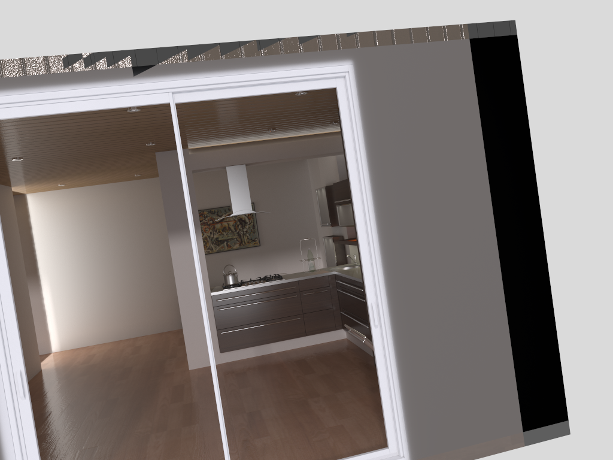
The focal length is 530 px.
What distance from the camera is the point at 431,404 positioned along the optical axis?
350cm

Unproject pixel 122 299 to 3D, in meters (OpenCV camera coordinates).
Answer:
(-3.18, 1.20, 9.18)

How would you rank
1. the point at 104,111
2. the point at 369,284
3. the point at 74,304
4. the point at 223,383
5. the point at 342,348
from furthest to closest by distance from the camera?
the point at 74,304, the point at 342,348, the point at 223,383, the point at 104,111, the point at 369,284

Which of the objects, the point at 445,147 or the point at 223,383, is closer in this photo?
the point at 445,147

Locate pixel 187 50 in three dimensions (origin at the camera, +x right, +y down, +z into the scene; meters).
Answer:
(-0.71, -1.08, 3.17)

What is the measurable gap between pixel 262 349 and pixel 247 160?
2.40 m

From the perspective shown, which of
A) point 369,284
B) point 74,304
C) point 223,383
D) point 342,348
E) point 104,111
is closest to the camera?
point 369,284

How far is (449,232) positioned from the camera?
3529 mm

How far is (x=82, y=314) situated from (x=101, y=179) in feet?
7.88

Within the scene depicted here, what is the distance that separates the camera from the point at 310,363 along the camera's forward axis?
19.9 ft

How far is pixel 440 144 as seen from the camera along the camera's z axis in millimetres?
3514

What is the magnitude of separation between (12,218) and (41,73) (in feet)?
17.4

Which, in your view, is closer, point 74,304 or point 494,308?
point 494,308

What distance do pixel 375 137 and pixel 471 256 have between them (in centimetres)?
103

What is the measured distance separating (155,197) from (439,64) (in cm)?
679

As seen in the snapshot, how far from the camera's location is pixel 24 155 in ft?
17.7

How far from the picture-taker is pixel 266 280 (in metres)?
6.81

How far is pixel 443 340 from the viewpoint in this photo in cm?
352

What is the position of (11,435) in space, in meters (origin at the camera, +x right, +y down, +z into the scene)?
(-1.65, 1.15, 2.97)

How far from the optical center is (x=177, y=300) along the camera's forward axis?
937 centimetres

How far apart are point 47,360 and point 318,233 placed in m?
4.98

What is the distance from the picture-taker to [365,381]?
516cm
